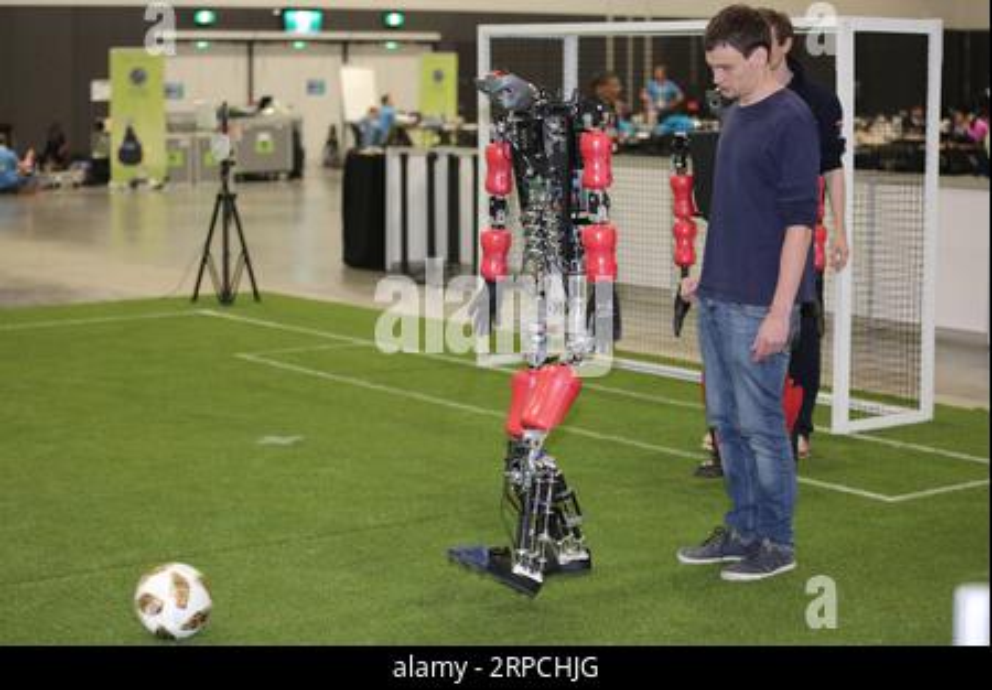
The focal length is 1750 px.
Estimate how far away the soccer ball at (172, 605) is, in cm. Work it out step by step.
Opposite edges: (132, 599), (212, 600)
True span ≈ 24.4 cm
Span in pixels = √((212 - 132)² + (600 - 599)²) = 80 px
Depth = focal length · true span / span in pixels = 1750 · 24.4 / 80 = 533.8 cm
